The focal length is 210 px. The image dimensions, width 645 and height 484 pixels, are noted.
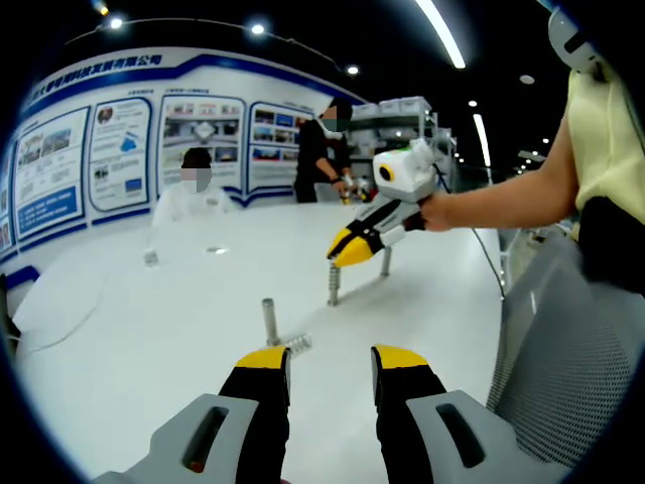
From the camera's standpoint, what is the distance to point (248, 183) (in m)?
2.23

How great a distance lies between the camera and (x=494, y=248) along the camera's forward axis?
0.62 meters

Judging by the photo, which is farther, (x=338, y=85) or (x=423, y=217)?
(x=338, y=85)

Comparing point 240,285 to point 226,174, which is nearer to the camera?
point 240,285

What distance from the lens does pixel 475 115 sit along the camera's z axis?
3062mm

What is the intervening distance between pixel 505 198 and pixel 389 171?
0.616 ft

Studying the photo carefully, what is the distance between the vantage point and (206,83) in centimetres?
145.5

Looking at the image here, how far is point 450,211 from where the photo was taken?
268mm

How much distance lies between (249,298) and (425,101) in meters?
2.77

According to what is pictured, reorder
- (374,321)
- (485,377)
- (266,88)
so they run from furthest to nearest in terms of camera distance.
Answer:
1. (266,88)
2. (374,321)
3. (485,377)

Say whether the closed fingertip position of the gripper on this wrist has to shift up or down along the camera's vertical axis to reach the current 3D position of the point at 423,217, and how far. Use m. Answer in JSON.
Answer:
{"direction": "up", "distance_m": 0.101}

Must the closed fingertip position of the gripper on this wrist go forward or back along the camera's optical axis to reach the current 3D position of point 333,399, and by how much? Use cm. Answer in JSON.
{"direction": "forward", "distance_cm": 3.8}

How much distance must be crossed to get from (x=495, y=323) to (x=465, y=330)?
0.220 feet

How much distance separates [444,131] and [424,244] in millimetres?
3250

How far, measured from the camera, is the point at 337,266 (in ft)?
0.89

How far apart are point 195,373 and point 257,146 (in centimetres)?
246.5

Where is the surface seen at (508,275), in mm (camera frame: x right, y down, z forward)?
(785, 123, 672)

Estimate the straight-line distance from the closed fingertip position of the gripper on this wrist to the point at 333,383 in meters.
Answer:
0.09

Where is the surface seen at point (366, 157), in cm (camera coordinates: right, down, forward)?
(47.2, -107.8, 238.3)

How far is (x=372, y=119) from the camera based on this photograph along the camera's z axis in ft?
7.83

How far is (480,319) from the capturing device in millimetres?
252

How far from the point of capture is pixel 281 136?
2331mm

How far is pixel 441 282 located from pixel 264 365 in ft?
1.26

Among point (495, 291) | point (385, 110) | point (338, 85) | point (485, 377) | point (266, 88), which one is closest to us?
point (485, 377)

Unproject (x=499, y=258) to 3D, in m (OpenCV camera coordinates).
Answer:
(0.541, 0.035, 0.511)

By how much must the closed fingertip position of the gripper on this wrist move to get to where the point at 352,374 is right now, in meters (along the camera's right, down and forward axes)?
(0.021, 0.066, 0.067)
